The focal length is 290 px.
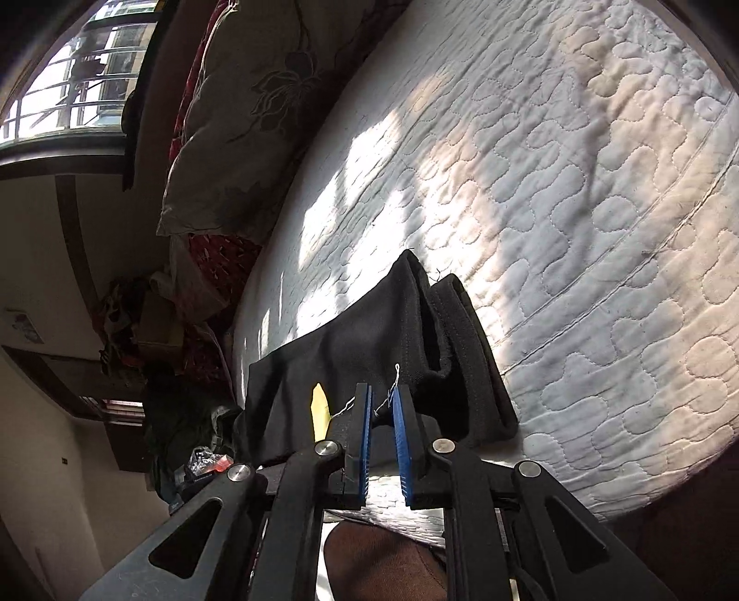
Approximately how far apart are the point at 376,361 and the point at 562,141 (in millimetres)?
182

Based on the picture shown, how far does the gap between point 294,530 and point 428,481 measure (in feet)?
0.13

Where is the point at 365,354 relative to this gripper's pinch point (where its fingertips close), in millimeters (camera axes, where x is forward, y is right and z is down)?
(80, -9, -9)

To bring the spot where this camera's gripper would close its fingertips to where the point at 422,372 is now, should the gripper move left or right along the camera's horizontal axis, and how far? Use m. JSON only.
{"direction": "right", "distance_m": 0.023}

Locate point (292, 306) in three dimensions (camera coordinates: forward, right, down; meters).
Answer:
(0.347, -0.106, -0.014)

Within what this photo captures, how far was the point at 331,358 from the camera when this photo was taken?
0.25 m

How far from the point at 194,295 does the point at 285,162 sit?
1.880 ft

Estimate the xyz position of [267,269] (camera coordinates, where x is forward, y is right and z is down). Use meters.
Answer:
(0.505, -0.205, -0.090)

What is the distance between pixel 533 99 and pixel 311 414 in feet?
1.05

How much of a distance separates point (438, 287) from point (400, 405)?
76 millimetres

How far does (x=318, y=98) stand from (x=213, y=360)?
972mm

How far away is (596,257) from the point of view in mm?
94

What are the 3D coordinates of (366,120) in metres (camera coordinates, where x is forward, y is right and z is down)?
(0.252, -0.010, -0.211)

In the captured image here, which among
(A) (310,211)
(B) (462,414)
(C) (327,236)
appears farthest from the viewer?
(A) (310,211)

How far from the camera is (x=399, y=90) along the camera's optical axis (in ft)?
0.69

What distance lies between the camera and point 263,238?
0.56m

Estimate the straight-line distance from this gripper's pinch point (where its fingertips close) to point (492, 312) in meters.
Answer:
0.07

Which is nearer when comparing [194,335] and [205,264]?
[205,264]

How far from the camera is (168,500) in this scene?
57.6 centimetres

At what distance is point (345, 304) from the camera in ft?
0.86

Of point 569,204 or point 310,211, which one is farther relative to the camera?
point 310,211

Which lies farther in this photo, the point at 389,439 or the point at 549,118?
the point at 389,439

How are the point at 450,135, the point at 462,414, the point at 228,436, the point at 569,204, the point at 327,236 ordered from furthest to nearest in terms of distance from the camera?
1. the point at 228,436
2. the point at 327,236
3. the point at 450,135
4. the point at 462,414
5. the point at 569,204

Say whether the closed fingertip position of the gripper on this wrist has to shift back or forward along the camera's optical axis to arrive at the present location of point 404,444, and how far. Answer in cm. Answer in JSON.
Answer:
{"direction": "back", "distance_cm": 4.5}

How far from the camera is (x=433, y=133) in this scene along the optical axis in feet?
0.58

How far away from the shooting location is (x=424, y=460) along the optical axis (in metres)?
0.08

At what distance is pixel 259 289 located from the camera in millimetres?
550
